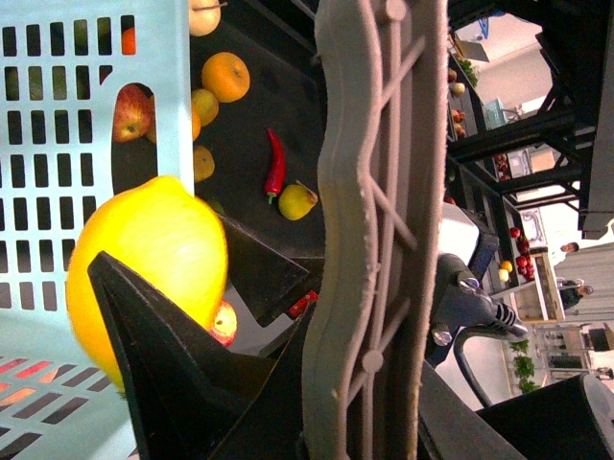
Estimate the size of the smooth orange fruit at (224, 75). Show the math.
Actual size ≈ 8.0 cm
Edges: (207, 60), (245, 93)
Apparent size = √((245 − 207)² + (93 − 60)²) = 50 px
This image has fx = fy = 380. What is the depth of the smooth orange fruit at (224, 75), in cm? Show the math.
Distance from the camera = focal length × actual size ÷ apparent size = 380 × 8.0 ÷ 50 = 60.8 cm
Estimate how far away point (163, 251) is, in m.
0.126
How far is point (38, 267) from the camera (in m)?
0.252
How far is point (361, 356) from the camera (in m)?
0.060
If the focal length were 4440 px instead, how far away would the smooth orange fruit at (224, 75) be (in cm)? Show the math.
Distance from the camera = focal length × actual size ÷ apparent size = 4440 × 8.0 ÷ 50 = 710.4 cm
